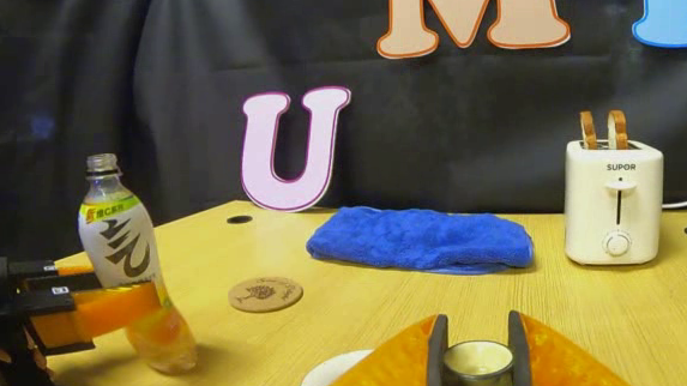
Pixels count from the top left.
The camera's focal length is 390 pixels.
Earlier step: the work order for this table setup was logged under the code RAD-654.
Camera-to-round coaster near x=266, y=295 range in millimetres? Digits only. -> 457
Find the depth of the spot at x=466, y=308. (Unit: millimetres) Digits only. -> 391
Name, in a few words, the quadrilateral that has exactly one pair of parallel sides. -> A trapezoid (or trapezium)
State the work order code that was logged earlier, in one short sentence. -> The work order code was RAD-654.
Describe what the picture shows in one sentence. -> Robot grippers work at a wooden table, one holding a plastic bottle and another at a small cup, with a blue towel, a round coaster and a white toaster nearby and large letters in front of a dark backdrop.
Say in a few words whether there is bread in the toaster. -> Yes, bread is sticking out.
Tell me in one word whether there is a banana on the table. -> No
